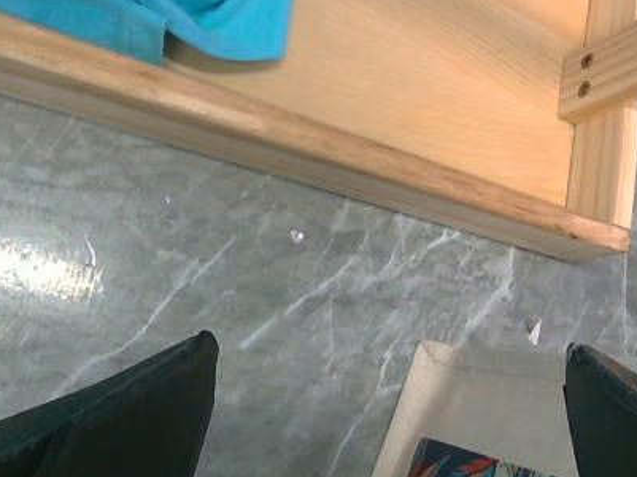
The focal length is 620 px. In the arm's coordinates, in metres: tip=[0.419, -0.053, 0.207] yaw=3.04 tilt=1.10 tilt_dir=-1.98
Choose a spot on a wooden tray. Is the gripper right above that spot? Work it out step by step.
Wooden tray: at (409, 100)
Going straight down, the gripper lands at: (203, 355)
Gap right in the picture: about 0.109 m
Gap up in the picture: about 0.155 m
Picture right, in the arm's axes = (cos(yaw), sin(yaw)) = (cos(3.04), sin(3.04)) = (-0.995, 0.101)
Picture up, in the arm's axes = (-sin(yaw), cos(yaw)) = (-0.101, -0.995)
Move = gap right * picture right + gap up * picture up = 0.109 * (-0.995, 0.101) + 0.155 * (-0.101, -0.995) = (-0.124, -0.143) m
New position = tip + move = (0.419, -0.053) + (-0.124, -0.143) = (0.295, -0.196) m
Length of the move = sqrt((-0.124)^2 + (-0.143)^2) = 0.189 m
Lined up (within 0.02 m)? 0.189 >= 0.02, so no
